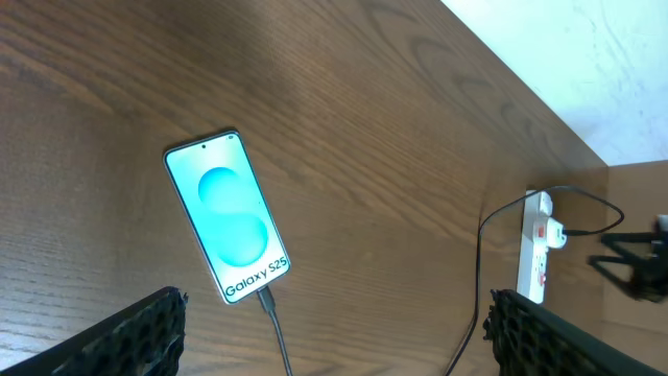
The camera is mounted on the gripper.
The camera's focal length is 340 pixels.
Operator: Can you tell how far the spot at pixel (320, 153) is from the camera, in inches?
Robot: Close to 14.8 inches.
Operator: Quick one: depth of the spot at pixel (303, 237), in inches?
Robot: 14.1 inches from the camera.
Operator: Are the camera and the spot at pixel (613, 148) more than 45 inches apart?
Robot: no
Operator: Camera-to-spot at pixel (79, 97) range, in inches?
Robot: Around 9.9 inches.
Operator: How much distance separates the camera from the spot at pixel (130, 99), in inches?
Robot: Approximately 10.7 inches.
